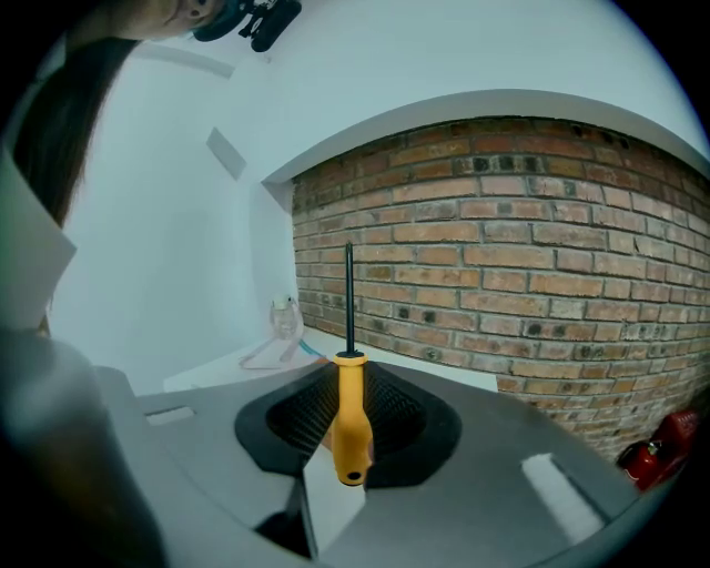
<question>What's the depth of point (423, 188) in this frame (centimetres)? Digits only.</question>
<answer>40.4</answer>
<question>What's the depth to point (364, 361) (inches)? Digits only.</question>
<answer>4.2</answer>
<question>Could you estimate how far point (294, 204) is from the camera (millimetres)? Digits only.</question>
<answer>704</answer>
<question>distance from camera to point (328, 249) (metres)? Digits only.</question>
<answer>0.625</answer>
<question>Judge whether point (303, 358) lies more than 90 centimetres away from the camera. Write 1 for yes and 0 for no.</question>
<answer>0</answer>
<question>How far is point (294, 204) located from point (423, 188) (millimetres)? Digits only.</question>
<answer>556</answer>
